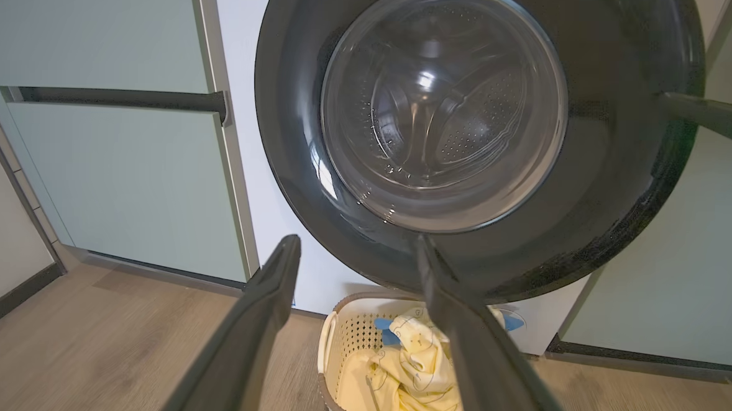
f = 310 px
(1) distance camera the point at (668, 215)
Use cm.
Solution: 41.4 cm.
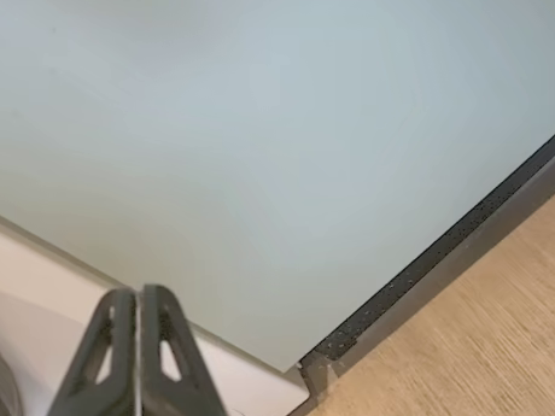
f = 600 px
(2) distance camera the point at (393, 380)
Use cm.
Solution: 60.5 cm.
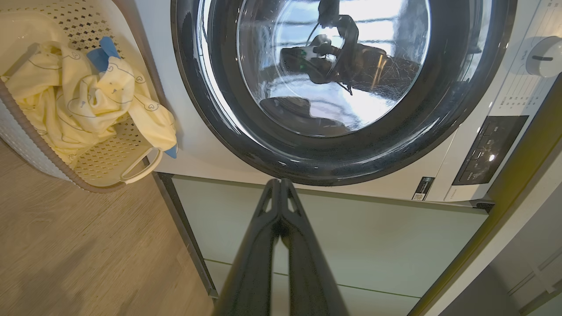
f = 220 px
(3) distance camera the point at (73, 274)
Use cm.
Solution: 42.8 cm.
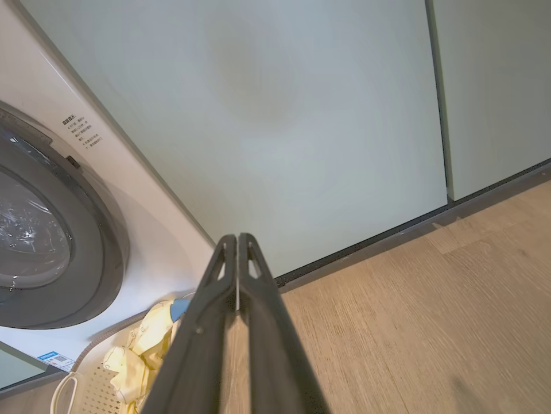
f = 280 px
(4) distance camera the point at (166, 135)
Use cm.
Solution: 37.4 cm.
